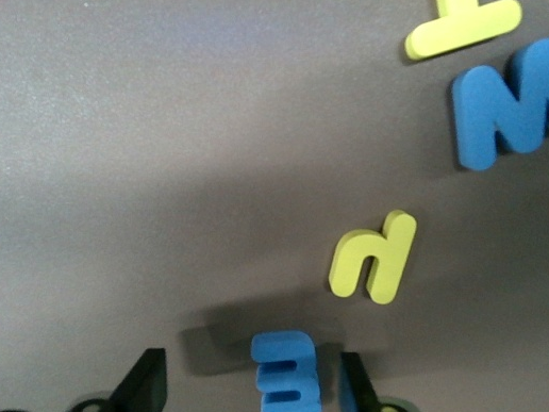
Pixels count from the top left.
Next, the distance between the yellow hooked letter at 378,257 and pixel 115,342. [cm] Roughly is fine. Tell me briefly. Answer: The distance is about 11 cm.
How far does pixel 364,307 sit from pixel 326,374? [cm] Roughly is fine. Tell me briefly. Answer: Roughly 3 cm.
What's the range from the camera to the yellow hooked letter at 378,257? [cm] Roughly is fine. Tell me briefly. Answer: It's roughly 14 cm from the lens.
If I'm looking through this camera, how far away is pixel 232,407? [cm] Roughly is fine. Tell me briefly. Answer: That's 17 cm.
